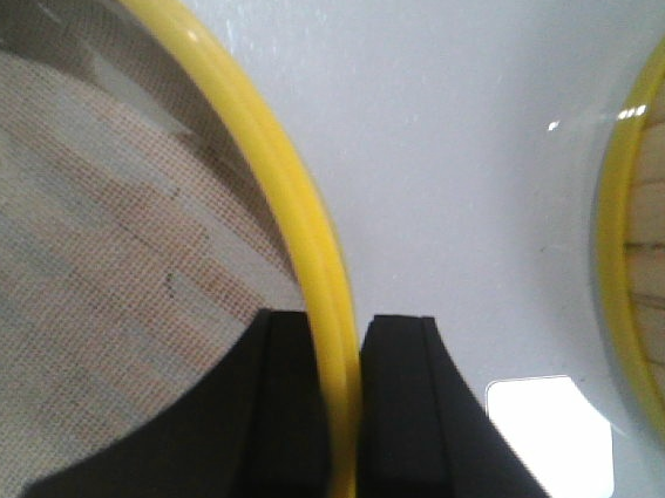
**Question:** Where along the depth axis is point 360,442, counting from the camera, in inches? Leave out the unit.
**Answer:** 3.2

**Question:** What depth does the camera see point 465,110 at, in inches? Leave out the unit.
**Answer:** 7.4

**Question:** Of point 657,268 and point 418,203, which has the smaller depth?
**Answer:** point 657,268

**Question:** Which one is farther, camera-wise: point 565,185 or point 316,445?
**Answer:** point 565,185

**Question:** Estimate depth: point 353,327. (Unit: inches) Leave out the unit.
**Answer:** 3.9

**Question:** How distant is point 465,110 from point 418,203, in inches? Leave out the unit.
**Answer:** 1.4

